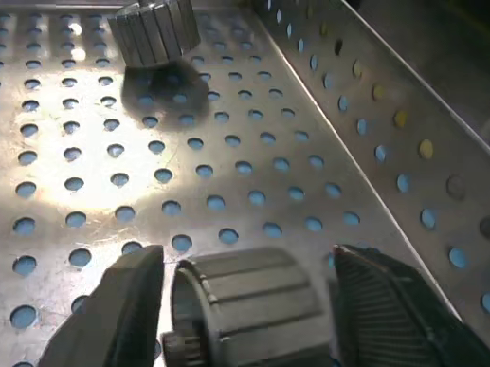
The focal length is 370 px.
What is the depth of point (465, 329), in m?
0.066
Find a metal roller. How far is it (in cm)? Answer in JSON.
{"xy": [154, 30], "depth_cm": 16.8}
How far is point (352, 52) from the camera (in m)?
0.161
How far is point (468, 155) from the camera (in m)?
0.118
